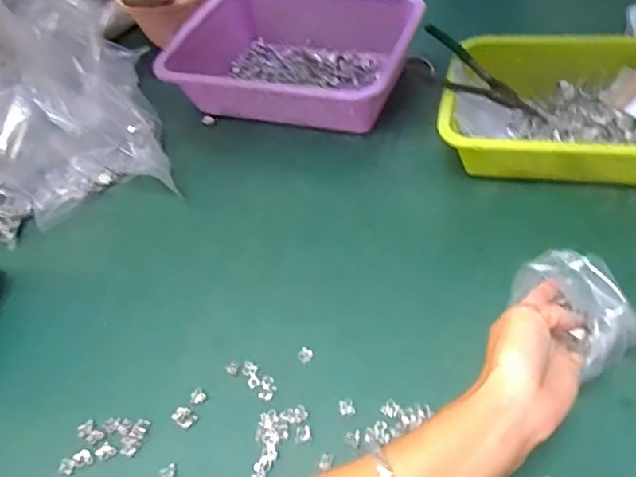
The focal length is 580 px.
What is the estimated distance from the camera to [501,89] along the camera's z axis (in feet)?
2.117

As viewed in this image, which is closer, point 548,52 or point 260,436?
point 260,436

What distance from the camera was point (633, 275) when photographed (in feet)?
1.671

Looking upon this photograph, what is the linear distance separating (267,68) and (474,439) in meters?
0.648

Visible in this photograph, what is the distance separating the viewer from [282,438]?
47.8 centimetres

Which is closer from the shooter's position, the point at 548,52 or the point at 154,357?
the point at 154,357

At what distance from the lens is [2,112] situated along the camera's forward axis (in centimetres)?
70.6

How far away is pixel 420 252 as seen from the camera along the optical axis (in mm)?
613

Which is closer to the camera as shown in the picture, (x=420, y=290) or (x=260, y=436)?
(x=260, y=436)

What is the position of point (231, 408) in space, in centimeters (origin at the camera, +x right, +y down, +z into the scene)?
(-7.2, 14.9, 51.1)

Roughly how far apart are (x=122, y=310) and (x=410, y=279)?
295mm

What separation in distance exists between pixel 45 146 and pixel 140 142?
0.433 ft

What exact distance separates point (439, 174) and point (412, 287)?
15.2cm

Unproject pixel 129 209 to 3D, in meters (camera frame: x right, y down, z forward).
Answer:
(-0.213, -0.032, 0.715)

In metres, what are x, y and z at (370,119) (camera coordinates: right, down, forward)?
(0.066, -0.139, 0.689)

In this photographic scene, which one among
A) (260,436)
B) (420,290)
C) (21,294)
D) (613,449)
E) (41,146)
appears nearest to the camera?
(613,449)

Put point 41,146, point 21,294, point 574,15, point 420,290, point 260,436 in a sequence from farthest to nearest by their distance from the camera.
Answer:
point 574,15 → point 41,146 → point 21,294 → point 420,290 → point 260,436

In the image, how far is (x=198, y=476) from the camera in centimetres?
47.6

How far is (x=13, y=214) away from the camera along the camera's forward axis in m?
0.721

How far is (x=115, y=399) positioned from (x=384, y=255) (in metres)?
0.295

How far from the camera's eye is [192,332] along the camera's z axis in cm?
59.0

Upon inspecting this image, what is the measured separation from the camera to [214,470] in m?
0.474

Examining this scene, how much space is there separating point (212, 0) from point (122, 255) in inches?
15.47
